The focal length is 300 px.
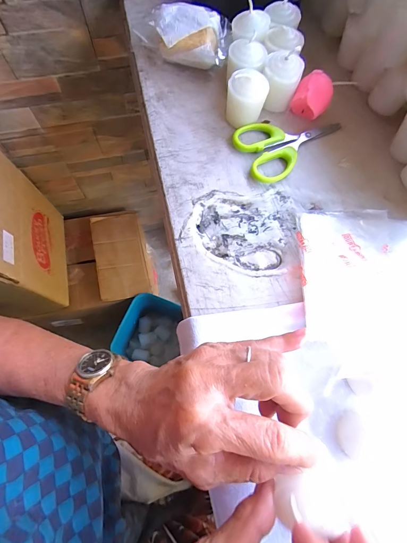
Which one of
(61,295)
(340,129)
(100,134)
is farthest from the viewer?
(61,295)

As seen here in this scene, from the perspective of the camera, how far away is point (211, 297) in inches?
10.11

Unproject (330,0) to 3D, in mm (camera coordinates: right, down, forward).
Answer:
(147, -312, 343)

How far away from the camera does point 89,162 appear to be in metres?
0.70

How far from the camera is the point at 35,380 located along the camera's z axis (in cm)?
23.1

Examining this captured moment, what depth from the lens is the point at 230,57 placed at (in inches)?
11.61

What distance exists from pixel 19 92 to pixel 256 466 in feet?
2.11

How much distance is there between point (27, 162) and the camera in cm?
66.3

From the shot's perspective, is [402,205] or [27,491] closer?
[27,491]

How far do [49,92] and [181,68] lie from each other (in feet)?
1.07

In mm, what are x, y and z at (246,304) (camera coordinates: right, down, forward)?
(37, 28, 253)

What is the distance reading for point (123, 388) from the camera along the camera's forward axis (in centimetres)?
21.1

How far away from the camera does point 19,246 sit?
0.58 m

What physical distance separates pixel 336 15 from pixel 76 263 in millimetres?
772

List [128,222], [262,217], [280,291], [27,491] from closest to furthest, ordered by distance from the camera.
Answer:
[27,491] < [280,291] < [262,217] < [128,222]

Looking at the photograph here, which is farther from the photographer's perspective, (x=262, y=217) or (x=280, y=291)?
(x=262, y=217)

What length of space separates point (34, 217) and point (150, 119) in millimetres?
478

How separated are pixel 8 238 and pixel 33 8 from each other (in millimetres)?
354

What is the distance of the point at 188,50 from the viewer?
30.8 centimetres

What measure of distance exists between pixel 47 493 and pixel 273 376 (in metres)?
0.18

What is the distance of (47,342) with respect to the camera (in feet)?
0.83

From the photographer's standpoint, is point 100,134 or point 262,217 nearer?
point 262,217

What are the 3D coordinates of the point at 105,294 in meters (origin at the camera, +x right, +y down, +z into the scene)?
(-0.256, 0.059, 0.779)
